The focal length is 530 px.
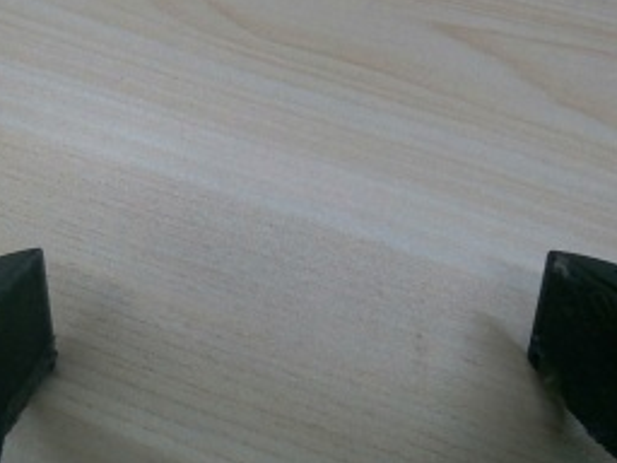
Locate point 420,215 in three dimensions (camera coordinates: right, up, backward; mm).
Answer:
(24, 3, -117)

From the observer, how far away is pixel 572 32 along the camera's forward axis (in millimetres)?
150

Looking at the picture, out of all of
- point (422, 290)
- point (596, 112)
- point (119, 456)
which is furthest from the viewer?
point (596, 112)

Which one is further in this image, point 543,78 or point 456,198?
point 543,78

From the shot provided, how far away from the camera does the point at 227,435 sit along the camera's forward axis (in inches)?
3.59

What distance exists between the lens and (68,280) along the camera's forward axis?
0.101 metres

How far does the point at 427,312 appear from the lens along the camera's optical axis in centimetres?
10.7

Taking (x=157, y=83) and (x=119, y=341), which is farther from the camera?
(x=157, y=83)

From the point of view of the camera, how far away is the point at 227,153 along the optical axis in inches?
4.70

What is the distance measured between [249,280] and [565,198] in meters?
0.073

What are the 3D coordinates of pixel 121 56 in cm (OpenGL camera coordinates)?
(-4.8, 4.5, -13.0)

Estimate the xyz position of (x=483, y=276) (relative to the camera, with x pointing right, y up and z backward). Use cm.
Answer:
(3.5, -0.9, -11.2)

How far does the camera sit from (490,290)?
111 millimetres

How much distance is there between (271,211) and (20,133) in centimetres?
6.2

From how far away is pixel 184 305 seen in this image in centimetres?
10.1

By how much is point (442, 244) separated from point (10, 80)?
11.0 centimetres

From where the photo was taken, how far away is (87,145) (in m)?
0.117

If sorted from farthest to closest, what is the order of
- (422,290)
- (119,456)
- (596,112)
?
1. (596,112)
2. (422,290)
3. (119,456)

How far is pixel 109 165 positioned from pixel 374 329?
68 millimetres

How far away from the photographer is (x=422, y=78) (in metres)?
0.137

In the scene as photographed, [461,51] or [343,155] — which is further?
[461,51]

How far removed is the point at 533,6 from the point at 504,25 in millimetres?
13

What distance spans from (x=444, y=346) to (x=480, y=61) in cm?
7.8
